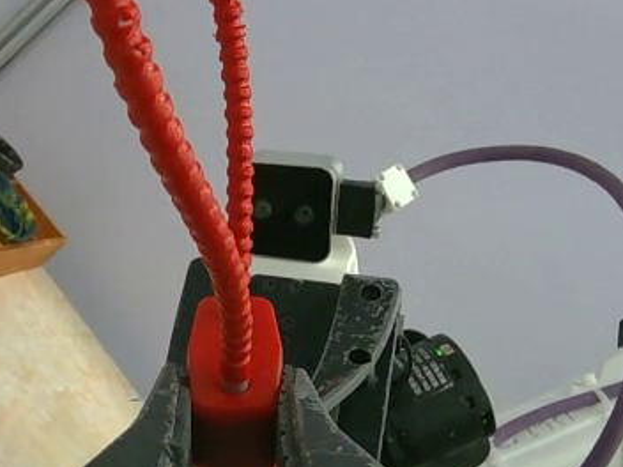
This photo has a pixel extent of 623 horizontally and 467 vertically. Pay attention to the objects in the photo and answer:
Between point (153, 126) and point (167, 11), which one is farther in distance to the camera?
point (167, 11)

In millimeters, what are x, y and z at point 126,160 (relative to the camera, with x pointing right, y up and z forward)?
(-229, 91, 847)

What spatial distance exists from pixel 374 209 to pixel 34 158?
685 millimetres

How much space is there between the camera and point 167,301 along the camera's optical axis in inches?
32.47

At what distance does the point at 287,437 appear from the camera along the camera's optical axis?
104mm

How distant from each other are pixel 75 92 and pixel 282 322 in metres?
0.700

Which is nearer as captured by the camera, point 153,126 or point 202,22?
point 153,126

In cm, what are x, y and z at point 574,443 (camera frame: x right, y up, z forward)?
(13.9, -11.2, 37.4)

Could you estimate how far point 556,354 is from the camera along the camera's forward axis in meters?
0.777

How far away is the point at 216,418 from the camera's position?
12.1cm

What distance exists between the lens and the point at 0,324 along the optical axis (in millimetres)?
600

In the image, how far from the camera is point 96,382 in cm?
68.4

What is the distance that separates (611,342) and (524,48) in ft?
1.102

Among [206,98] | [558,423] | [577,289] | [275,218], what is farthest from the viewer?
[206,98]

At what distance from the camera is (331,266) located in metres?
0.294

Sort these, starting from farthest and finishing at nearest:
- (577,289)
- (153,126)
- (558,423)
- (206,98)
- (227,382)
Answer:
1. (206,98)
2. (577,289)
3. (558,423)
4. (227,382)
5. (153,126)

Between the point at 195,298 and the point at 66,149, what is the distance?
67.2cm

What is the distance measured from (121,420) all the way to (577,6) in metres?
0.664

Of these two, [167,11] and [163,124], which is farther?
[167,11]

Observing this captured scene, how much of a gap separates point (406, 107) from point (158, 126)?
0.757 meters

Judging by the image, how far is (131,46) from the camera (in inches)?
3.11

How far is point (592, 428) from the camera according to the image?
0.378 m

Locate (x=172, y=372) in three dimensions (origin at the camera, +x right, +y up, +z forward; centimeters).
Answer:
(-2.8, -2.8, 13.4)
